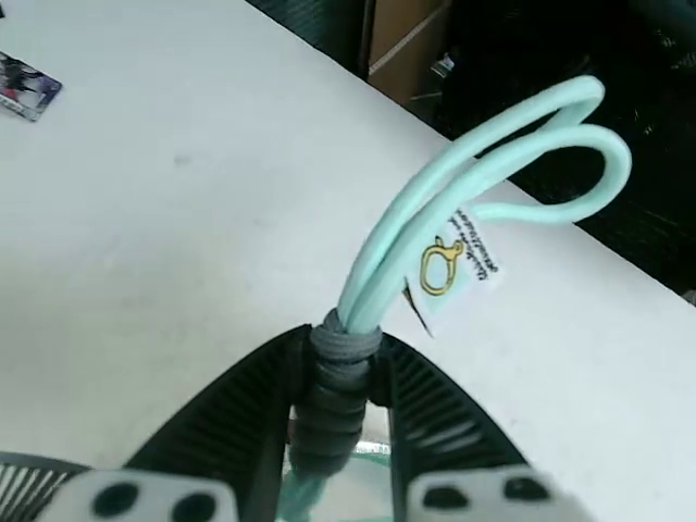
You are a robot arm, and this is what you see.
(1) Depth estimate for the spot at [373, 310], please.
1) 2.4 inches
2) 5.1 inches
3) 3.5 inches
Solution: 2) 5.1 inches
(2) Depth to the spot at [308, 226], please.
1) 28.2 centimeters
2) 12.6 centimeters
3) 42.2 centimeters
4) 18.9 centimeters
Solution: 3) 42.2 centimeters
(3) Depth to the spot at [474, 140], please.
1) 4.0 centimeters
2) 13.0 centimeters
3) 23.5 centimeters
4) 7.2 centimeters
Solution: 2) 13.0 centimeters
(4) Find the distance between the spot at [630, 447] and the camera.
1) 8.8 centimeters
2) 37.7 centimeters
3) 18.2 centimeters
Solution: 2) 37.7 centimeters
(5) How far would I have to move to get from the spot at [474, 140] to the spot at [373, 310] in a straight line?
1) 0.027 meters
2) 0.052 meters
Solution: 2) 0.052 meters
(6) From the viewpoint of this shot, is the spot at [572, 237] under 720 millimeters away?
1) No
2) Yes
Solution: 2) Yes
